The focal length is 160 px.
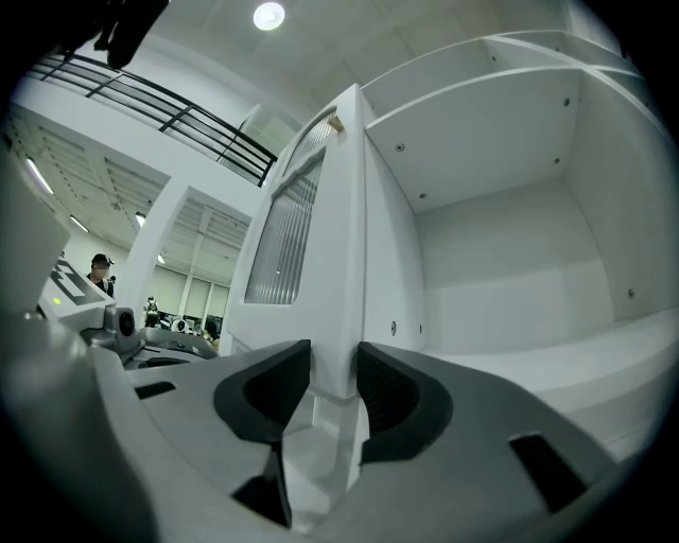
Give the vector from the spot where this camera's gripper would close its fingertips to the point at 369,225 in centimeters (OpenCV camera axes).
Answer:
(3.6, -9.2, 4.2)

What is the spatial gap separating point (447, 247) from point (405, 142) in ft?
0.73

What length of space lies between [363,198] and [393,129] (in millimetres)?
159

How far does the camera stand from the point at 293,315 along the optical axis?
0.13 metres

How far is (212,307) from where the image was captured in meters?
5.20

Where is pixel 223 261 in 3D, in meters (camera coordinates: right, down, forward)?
(-2.924, -0.124, 3.538)

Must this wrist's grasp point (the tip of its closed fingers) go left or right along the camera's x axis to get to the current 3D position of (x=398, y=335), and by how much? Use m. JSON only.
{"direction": "right", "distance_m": 0.066}

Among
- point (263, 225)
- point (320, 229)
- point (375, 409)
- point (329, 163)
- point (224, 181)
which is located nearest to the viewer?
point (375, 409)

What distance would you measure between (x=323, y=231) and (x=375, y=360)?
0.11 m

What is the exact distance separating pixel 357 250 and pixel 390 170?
0.23m

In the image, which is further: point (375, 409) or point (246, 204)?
point (246, 204)

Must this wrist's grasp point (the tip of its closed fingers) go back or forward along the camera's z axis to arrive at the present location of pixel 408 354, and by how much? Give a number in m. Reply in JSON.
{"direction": "back", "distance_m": 0.036}

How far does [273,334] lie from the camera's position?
13.9 cm

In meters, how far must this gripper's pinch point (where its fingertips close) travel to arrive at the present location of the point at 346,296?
0.03

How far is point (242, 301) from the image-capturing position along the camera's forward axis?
0.25 metres

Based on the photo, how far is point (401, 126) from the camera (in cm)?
18.4

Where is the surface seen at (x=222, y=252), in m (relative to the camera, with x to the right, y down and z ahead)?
(-2.582, -0.297, 3.083)

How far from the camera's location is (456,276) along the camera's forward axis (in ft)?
0.90

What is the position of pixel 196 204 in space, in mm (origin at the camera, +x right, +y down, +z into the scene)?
(-1872, -820, 1617)

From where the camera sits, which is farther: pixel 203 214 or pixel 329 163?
pixel 203 214

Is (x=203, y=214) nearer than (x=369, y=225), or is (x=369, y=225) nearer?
(x=369, y=225)

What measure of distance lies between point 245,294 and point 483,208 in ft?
1.65

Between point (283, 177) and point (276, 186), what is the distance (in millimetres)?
31

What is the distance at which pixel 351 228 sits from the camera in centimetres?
12.5

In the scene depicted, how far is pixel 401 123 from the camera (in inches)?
7.08

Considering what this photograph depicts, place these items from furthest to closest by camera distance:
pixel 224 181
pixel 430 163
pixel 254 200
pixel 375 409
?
pixel 254 200, pixel 224 181, pixel 430 163, pixel 375 409

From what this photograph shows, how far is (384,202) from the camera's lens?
7.60 inches
